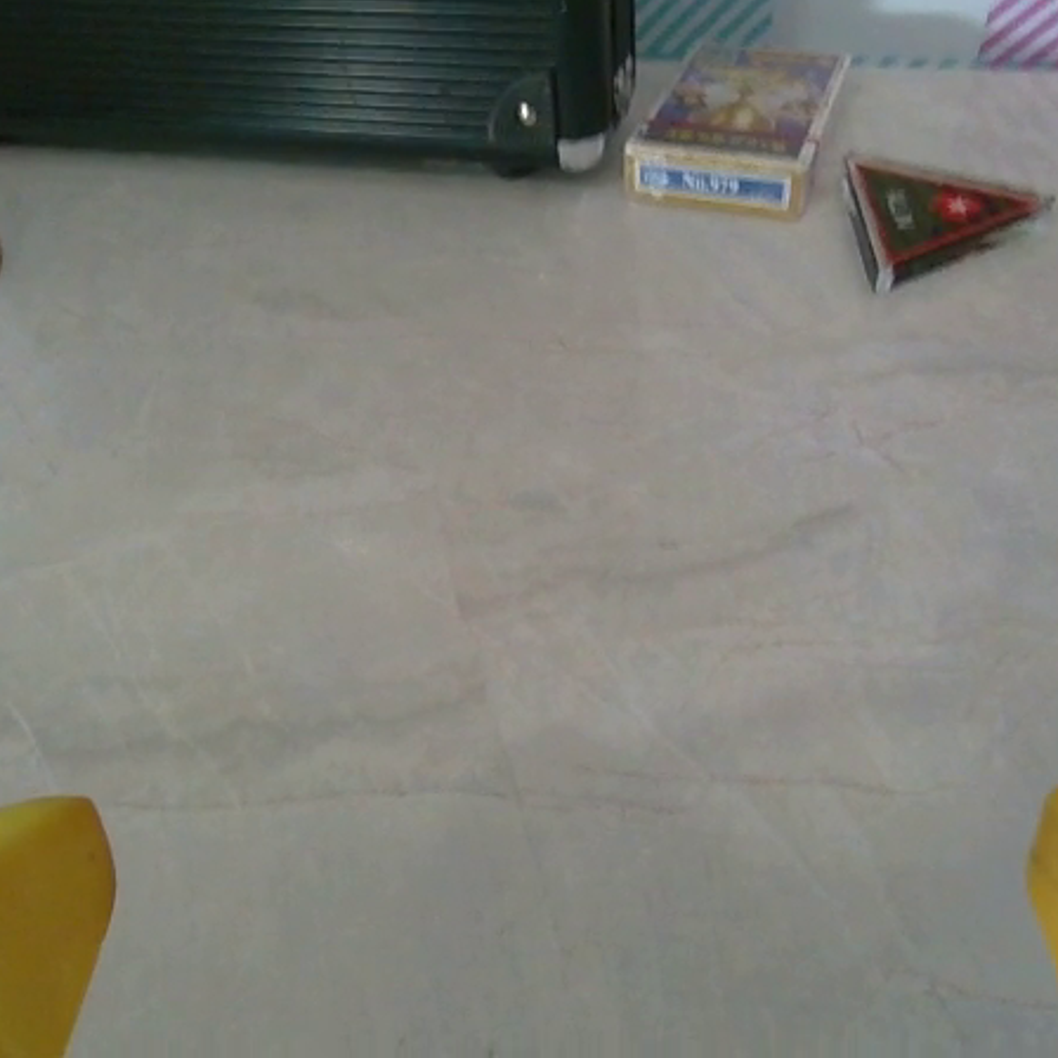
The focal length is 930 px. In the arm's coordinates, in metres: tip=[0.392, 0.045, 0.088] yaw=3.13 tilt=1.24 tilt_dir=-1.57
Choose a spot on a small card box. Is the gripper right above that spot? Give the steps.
Small card box: pixel (735, 128)
Going straight down, the gripper lands at: (592, 1048)
Offset right in the picture ≈ 0.058 m
Offset up in the picture ≈ 0.267 m
Picture right, in the arm's axes = (cos(yaw), sin(yaw)) = (cos(3.13), sin(3.13)) = (-1.000, 0.012)
Picture up, in the arm's axes = (-sin(yaw), cos(yaw)) = (-0.012, -1.000)
Move = offset right * picture right + offset up * picture up = 0.058 * (-1.000, 0.012) + 0.267 * (-0.012, -1.000) = (-0.061, -0.266) m
Target = tip + move = (0.392, 0.045) + (-0.061, -0.266) = (0.331, -0.221) m
Length of the move = sqrt((-0.061)^2 + (-0.266)^2) = 0.273 m
Lined up (within 0.02 m)? 0.273 >= 0.02, so no
